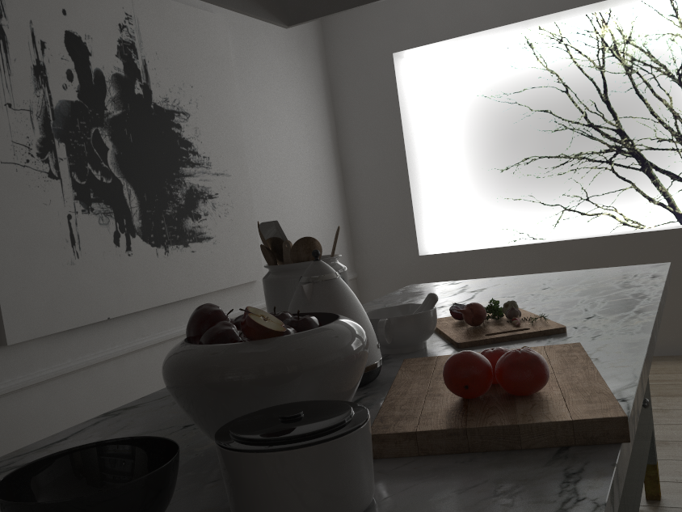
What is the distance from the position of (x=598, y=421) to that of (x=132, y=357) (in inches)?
92.3

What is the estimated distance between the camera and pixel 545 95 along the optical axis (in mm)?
4470

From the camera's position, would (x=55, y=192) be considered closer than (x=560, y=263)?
Yes

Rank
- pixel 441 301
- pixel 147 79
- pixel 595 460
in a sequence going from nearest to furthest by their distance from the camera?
pixel 595 460 < pixel 441 301 < pixel 147 79

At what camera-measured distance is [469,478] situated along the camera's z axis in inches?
29.2

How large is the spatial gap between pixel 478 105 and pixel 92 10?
104 inches

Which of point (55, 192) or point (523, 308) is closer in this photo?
point (523, 308)

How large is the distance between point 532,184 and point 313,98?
148 centimetres

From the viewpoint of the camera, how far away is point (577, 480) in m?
0.70

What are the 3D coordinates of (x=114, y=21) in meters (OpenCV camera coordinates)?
(-0.91, -0.94, 2.89)

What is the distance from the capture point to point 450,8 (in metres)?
4.26

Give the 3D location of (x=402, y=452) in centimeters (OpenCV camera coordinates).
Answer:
(7, 23, 83)

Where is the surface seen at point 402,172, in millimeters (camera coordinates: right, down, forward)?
(382, -521, 4509)

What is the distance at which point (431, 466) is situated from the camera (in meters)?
0.79

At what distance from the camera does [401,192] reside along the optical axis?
453cm

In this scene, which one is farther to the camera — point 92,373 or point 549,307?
point 92,373

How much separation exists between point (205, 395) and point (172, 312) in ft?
7.58

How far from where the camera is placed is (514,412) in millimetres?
842

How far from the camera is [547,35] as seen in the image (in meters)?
4.43

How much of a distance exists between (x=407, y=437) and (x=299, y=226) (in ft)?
10.9

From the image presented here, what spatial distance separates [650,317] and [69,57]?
2.20 metres

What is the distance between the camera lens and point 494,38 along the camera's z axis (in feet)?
15.0

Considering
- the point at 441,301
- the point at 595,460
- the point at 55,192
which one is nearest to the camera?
the point at 595,460
